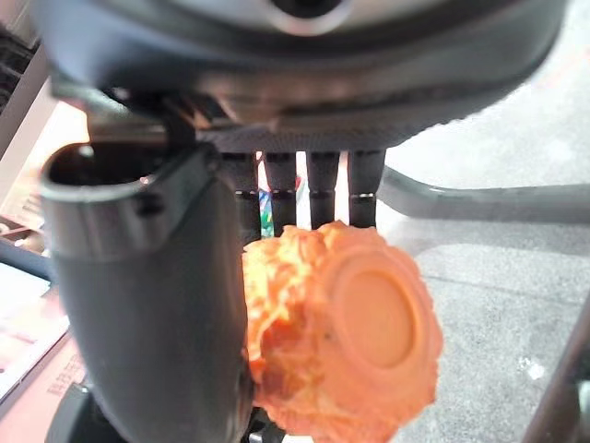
> camera to the surface at 290,421 distance pls
77 millimetres
> At what distance from the camera does the surface at 405,307 appear?
90 millimetres
> How far would I have to move to get from the surface at 405,307 to the surface at 571,292 in a straight line?
455 millimetres
> Which is nearest the camera out of the surface at 459,329 and the surface at 571,292?
the surface at 571,292
> What distance is the surface at 533,123 from the camera at?
551 millimetres
> Measure the surface at 110,425 to the surface at 159,329, straight line.
145 millimetres
> In this picture, how far from the camera is the surface at 110,425?
140 millimetres
> What's the range from the camera to the surface at 159,329?
47 millimetres
